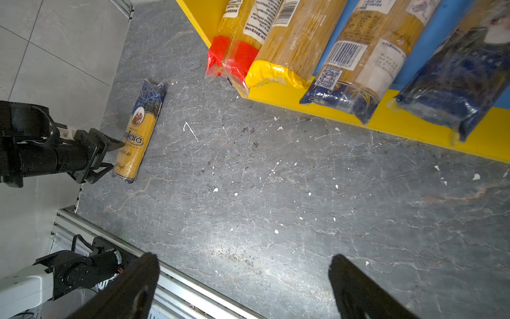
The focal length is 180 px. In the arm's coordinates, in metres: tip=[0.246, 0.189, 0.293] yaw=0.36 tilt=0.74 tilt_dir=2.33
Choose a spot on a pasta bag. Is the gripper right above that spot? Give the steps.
Pasta bag: at (381, 32)
Where the gripper would land: (290, 215)
Gap right in the image ~ 0.120 m
Gap up in the image ~ 0.190 m
Image right, in the arm's axes = (cos(yaw), sin(yaw)) = (cos(0.36), sin(0.36)) = (0.936, 0.352)
Image up, in the arm's axes = (-sin(yaw), cos(yaw)) = (-0.352, 0.936)
Move = gap right * image right + gap up * image up = 0.120 * (0.936, 0.352) + 0.190 * (-0.352, 0.936) = (0.045, 0.220) m
Target = tip + move = (0.246, 0.189) + (0.045, 0.220) = (0.291, 0.409) m
Length of the move = sqrt(0.045**2 + 0.220**2) = 0.225 m
Lined up (within 0.02 m)? 0.225 >= 0.02, so no
